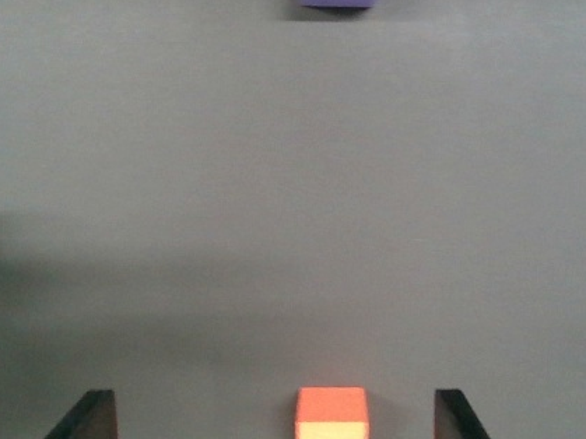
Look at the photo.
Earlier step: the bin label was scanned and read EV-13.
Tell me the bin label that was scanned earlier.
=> EV-13
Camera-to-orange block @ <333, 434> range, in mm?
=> 470 mm.
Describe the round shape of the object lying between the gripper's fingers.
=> It isn't round; it is a block with straight edges.
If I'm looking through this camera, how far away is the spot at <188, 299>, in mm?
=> 519 mm.
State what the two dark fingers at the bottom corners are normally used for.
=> Gripping and holding objects.
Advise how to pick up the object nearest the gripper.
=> Center the fingers, then close gently on its sides.
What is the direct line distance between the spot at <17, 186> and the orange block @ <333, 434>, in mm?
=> 369 mm.
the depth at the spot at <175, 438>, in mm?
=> 550 mm.
